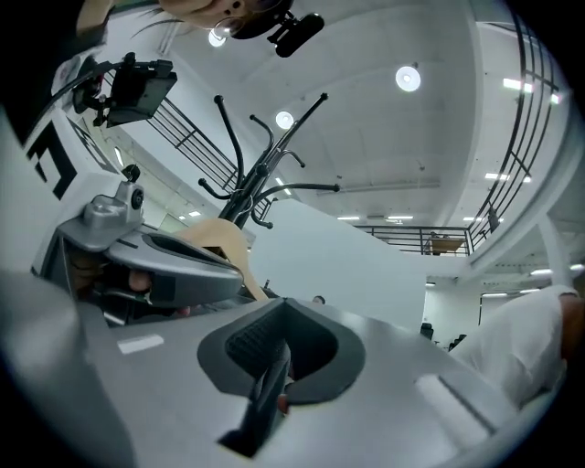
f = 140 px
I'm wondering how far the point at x=190, y=298 is from the point at x=327, y=153. (Unit: m)
It's about 5.3 m.

Say the depth of the point at x=361, y=187. (Unit: m)
5.1 m.

Out of the point at x=356, y=188 and the point at x=326, y=153, which one is the farther away?
The more distant is the point at x=356, y=188.

Check whether the distance from the camera to the point at x=190, y=298 is below 0.03 m.
no

If I drew a straight line from the point at x=356, y=188 to the point at x=373, y=183, how long would it be in m?
0.7 m

What distance is the point at x=327, y=153 from the camera at in m?
It's 4.3 m away.

